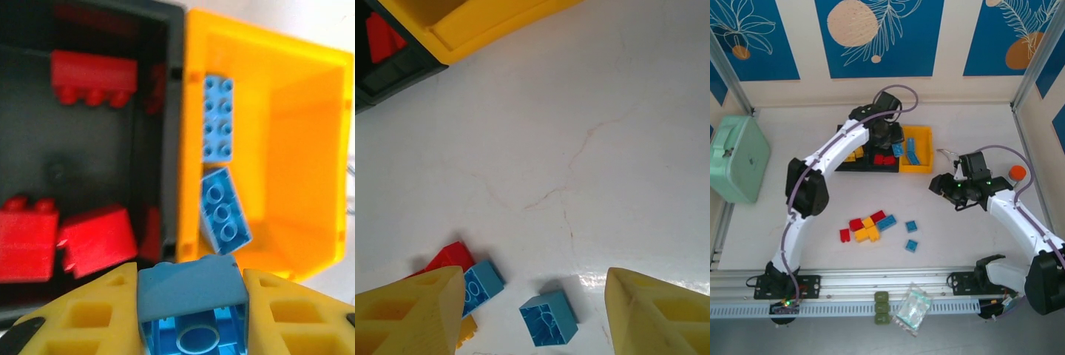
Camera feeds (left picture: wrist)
What distance separates the yellow-orange container located at 301,148 from the camera? Answer: 21.8cm.
Give the 3D distance separating the blue lego located at 188,290 and the yellow-orange container located at 301,148. Answer: 17.9cm.
I'd like to know the distance between the spot at pixel 294,332 and the spot at pixel 70,61. Answer: 17.1cm.
between the spot at pixel 265,286 and the spot at pixel 294,332 which is further from camera Answer: The spot at pixel 265,286.
Q: distance between the spot at pixel 182,174 and the spot at pixel 137,91? Answer: 8.1cm.
For this image, determine the depth of the blue lego located at 188,290. Answer: 7.4cm.
Which of the spot at pixel 70,61 or the spot at pixel 46,109 is the shorter distance from the camera? Answer: The spot at pixel 70,61.
Estimate the camera's range to the spot at pixel 302,62. Answer: 18.4cm.
